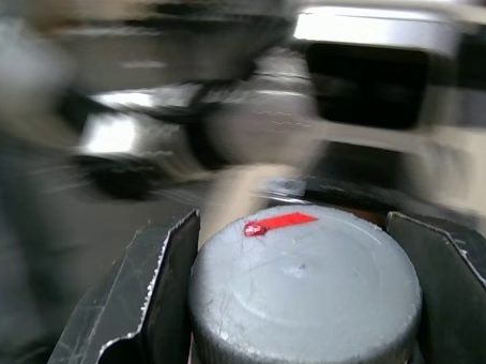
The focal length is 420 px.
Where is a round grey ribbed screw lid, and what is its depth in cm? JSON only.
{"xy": [305, 308], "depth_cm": 7.5}
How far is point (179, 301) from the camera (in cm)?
7.7
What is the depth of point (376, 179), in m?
0.142
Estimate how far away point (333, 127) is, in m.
0.157
